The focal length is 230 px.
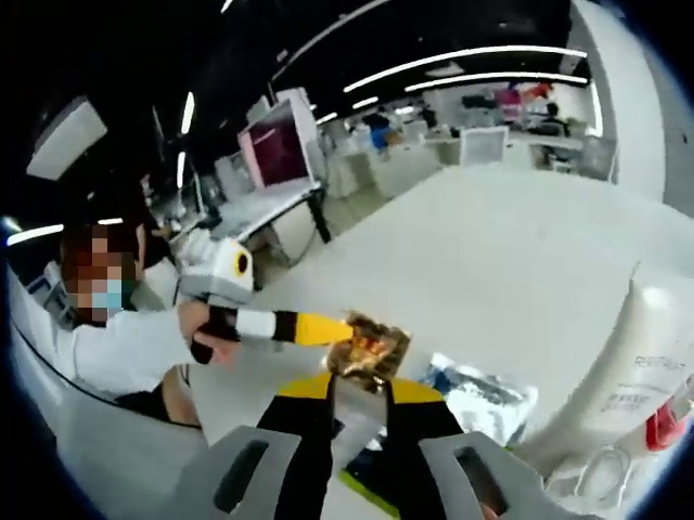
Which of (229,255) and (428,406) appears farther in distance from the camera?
(229,255)

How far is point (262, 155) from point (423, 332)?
0.65m

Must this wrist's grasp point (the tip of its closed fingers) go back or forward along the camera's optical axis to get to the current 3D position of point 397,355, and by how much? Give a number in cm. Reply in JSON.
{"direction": "forward", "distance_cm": 5.4}

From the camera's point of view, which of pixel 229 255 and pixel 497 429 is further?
pixel 229 255

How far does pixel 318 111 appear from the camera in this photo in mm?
3700

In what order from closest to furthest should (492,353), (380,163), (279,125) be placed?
(492,353), (279,125), (380,163)

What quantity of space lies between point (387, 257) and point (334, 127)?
14.058 feet

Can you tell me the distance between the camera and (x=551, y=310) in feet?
0.69

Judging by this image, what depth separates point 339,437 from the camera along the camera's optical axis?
0.577 feet

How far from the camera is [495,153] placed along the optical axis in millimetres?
1378

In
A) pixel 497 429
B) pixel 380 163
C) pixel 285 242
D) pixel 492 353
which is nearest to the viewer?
pixel 497 429

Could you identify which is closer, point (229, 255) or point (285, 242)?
point (229, 255)

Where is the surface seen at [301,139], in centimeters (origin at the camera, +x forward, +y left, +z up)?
(46.5, 13.9, 31.1)

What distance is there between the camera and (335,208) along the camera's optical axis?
3.21 m

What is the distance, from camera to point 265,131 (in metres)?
0.52

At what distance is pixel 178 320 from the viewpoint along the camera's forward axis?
6.60 inches

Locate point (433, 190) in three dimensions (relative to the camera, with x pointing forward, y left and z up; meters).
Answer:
(0.684, -0.232, 0.260)

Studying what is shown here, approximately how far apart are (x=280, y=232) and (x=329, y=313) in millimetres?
1572

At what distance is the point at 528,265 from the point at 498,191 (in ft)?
1.23

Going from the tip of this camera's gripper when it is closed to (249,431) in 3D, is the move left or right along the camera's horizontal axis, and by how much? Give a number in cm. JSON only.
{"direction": "left", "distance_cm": 4.9}

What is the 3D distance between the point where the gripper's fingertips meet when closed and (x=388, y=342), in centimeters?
6.0

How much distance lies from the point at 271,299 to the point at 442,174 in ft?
2.54

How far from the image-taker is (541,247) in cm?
30.7

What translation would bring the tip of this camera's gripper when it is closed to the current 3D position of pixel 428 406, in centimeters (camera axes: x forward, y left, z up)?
(-5.0, -1.6, 0.1)

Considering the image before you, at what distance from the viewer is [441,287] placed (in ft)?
1.02

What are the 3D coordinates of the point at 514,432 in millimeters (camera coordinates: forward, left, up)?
(126, -130, -138)

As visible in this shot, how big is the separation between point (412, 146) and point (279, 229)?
1709 mm
